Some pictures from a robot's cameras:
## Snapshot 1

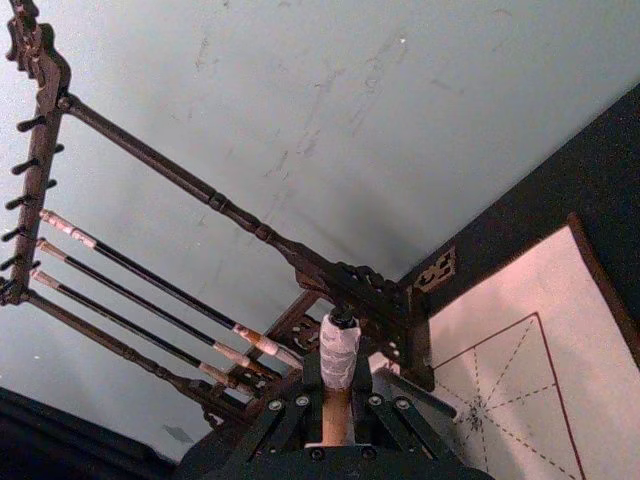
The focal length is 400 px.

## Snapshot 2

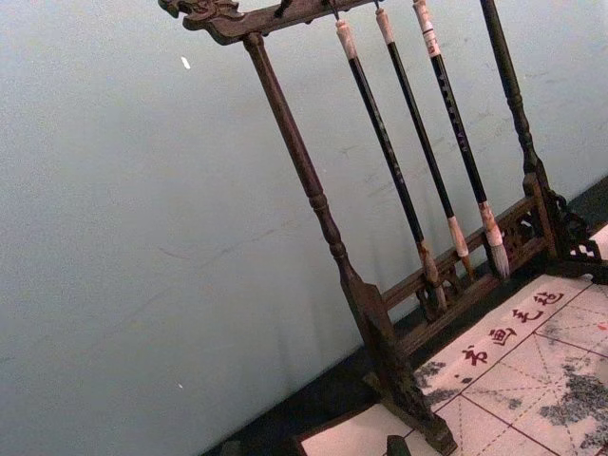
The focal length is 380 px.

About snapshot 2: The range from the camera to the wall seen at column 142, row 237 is 323 millimeters.
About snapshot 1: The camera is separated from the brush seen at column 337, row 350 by 143 millimeters.
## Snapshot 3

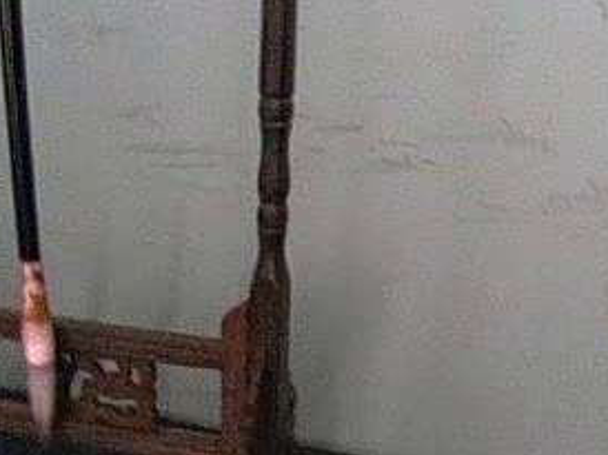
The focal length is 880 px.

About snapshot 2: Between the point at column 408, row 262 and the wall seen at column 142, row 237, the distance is 278 millimeters.
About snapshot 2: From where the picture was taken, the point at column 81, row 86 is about 294 millimeters away.
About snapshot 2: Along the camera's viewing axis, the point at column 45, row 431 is 314 millimeters out.
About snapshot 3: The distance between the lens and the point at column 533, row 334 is 431 millimeters.
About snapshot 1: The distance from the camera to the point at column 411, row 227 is 397 millimeters.
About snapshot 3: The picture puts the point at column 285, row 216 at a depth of 340 millimeters.
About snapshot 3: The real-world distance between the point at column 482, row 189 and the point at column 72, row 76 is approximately 224 millimeters.
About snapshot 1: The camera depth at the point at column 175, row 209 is 450 millimeters.
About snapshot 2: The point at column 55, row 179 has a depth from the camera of 296 millimeters.
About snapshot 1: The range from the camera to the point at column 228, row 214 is 288 millimeters.
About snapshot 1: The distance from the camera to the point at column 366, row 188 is 381 millimeters.
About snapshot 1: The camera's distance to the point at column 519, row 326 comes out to 245 millimeters.
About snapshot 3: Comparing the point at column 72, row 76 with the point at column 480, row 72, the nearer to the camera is the point at column 480, row 72.
